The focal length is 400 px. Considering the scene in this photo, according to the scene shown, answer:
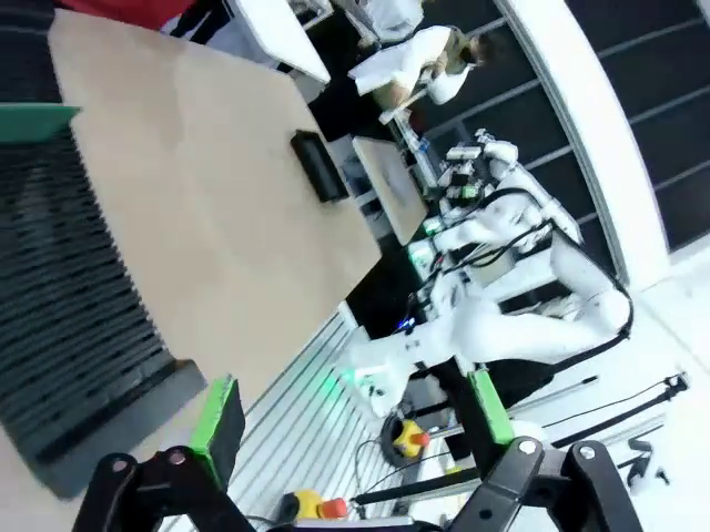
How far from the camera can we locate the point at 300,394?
0.79m

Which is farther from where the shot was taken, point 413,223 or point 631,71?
point 631,71

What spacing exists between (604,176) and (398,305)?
3362 millimetres

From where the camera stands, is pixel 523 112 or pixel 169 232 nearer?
pixel 169 232

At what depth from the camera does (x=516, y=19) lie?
11.916 feet

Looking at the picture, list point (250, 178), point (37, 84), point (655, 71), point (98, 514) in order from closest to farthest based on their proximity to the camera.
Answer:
point (98, 514) < point (37, 84) < point (250, 178) < point (655, 71)

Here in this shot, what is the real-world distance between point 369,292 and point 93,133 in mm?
1832

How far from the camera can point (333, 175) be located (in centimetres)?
98.5

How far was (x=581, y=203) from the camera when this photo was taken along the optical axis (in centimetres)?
427.8

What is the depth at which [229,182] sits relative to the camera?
23.27 inches

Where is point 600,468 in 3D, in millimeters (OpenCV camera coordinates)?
(67, 53, 85)

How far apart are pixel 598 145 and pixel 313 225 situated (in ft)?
14.09

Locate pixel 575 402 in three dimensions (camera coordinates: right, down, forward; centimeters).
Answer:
(201.4, 119.4, 315.4)

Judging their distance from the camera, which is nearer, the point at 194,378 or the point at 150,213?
the point at 194,378

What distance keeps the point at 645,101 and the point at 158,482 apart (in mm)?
5393

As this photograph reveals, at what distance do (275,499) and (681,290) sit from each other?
15.562 feet

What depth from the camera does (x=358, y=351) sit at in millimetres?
997

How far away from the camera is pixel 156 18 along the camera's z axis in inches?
22.56

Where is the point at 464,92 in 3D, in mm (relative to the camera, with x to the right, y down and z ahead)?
(1281, -2096, 4252)

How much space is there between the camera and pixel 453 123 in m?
4.40

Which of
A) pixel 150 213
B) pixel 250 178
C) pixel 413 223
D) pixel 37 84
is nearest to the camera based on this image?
pixel 37 84

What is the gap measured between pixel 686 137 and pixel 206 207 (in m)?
5.49

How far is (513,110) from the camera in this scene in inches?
164.29
